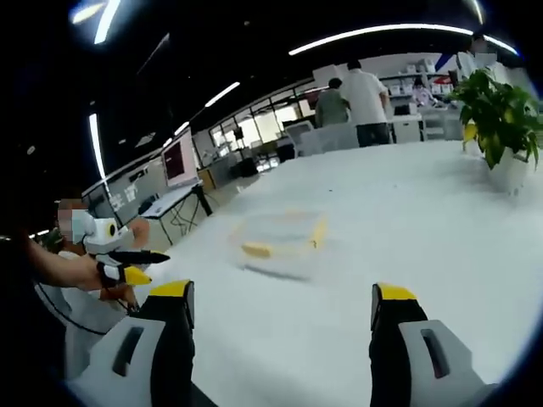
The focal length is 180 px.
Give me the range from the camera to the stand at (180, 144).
72.2 cm
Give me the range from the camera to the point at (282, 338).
19.5 cm
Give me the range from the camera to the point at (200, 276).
37.6 cm
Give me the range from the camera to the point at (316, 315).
21.2 cm
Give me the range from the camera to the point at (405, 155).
62.5 cm
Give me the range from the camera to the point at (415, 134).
201.3 cm
